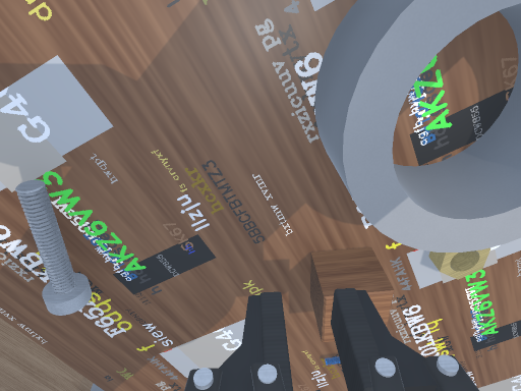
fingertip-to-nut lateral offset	10.8cm to the right
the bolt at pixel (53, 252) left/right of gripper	left
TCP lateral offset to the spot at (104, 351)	12.0cm to the left
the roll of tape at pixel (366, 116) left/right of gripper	right
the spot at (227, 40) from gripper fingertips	10.9cm
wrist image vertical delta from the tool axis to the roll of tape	5.2cm up
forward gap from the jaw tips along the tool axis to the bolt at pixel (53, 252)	6.2cm
